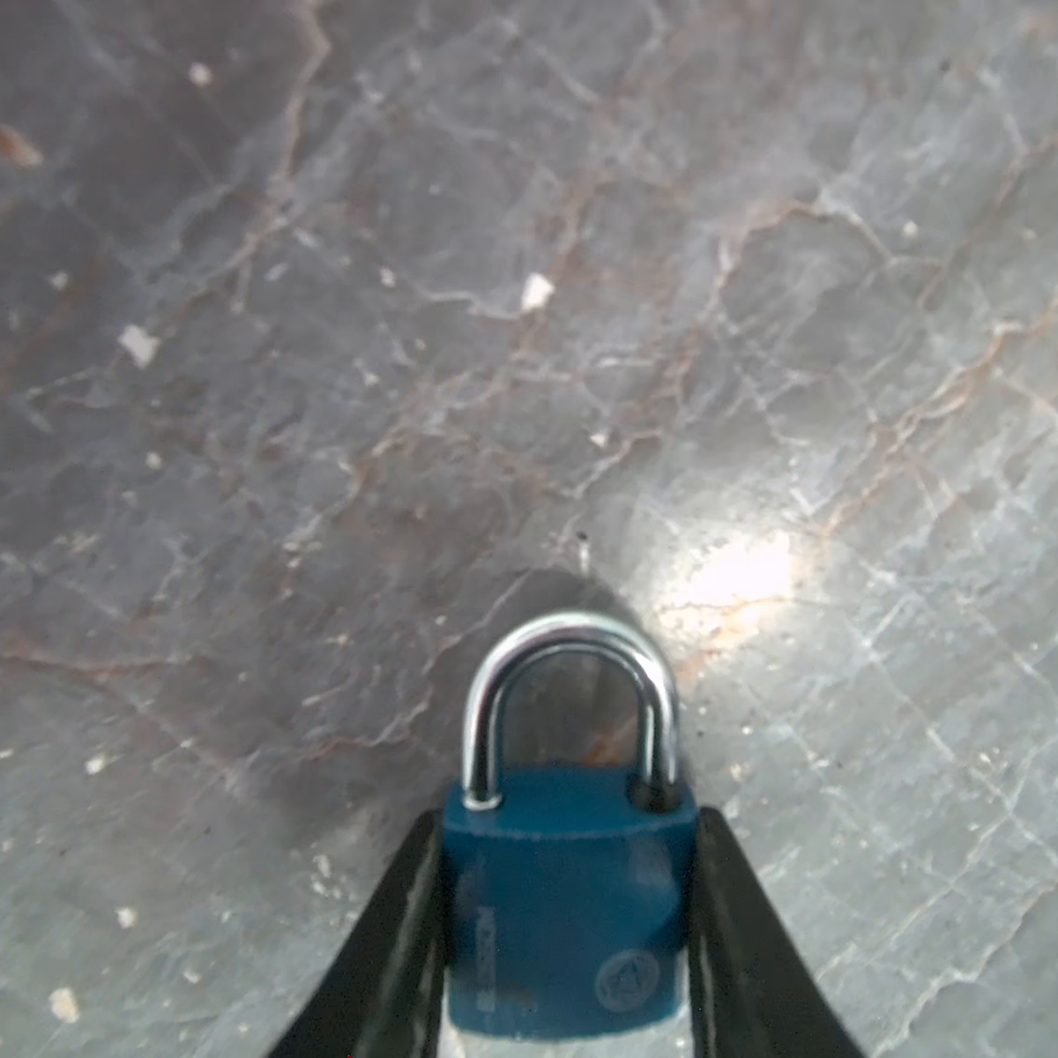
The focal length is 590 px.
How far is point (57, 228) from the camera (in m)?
0.074
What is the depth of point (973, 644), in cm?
9.9
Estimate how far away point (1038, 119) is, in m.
0.083
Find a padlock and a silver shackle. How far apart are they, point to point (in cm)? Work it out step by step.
Padlock: pixel (569, 846), depth: about 8.2 cm
Silver shackle: pixel (569, 629), depth: about 8.7 cm
Difference across the image: about 2.7 cm
Depth difference = 8.7 - 8.2 = 0.5 cm
Distance = sqrt(difference across the image^2 + depth difference^2) = sqrt(2.7^2 + 0.5^2) = 2.7 cm
